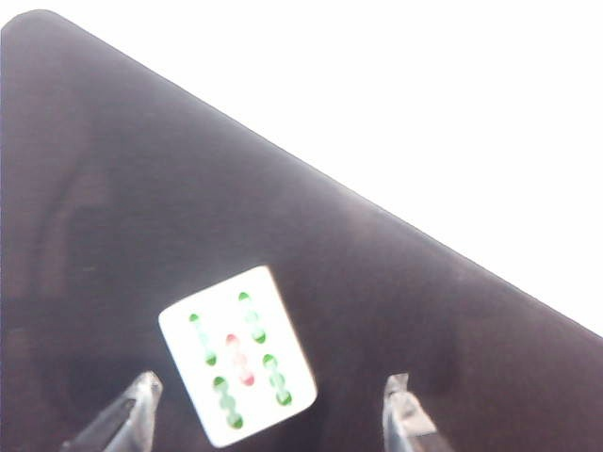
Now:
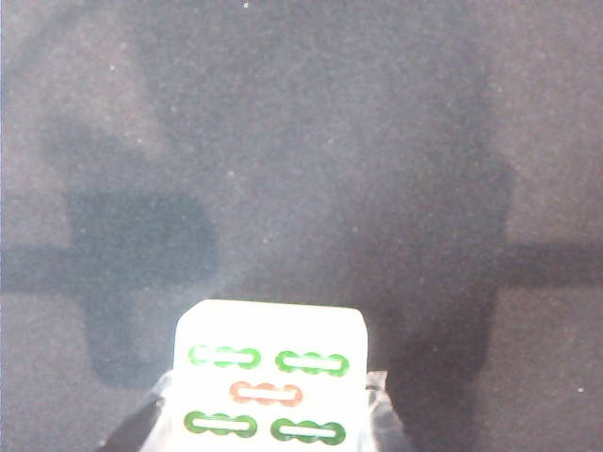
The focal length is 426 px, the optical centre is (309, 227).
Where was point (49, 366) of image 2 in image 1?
out of view
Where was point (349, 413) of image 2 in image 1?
out of view
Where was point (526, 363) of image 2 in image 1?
out of view
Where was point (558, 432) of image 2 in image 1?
out of view
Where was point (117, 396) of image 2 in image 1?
out of view
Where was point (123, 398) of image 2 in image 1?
out of view
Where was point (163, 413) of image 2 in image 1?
on the gripper
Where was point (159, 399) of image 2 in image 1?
on the gripper
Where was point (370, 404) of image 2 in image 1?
on the gripper
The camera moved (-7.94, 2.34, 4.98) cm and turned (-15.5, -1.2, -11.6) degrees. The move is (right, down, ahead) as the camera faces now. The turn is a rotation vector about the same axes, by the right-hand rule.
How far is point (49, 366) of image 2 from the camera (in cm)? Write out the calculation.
In image 1: out of view, so can't triangulate
Depth by eye ≈ 12.2 cm
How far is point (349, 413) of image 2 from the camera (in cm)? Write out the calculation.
In image 1: out of view, so can't triangulate
Depth by eye ≈ 9.6 cm
